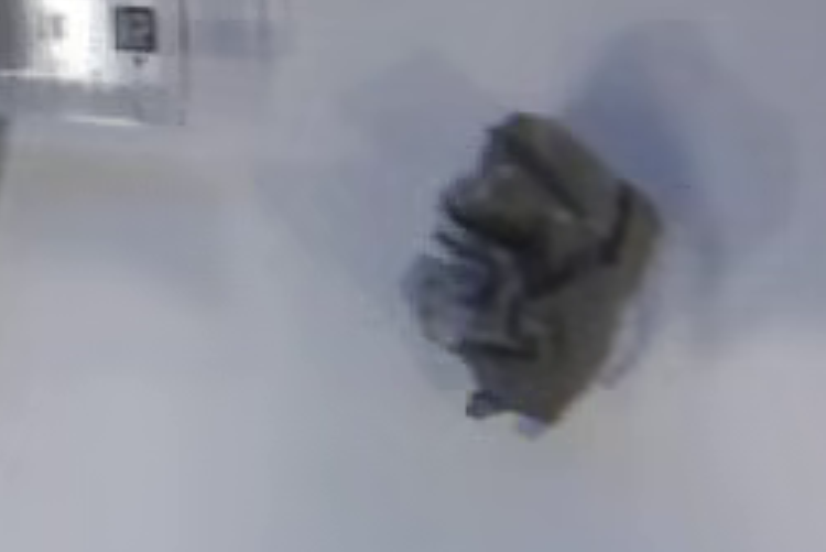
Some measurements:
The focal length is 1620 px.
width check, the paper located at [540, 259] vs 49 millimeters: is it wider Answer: No.
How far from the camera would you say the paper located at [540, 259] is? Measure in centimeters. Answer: Approx. 17.0 centimeters.
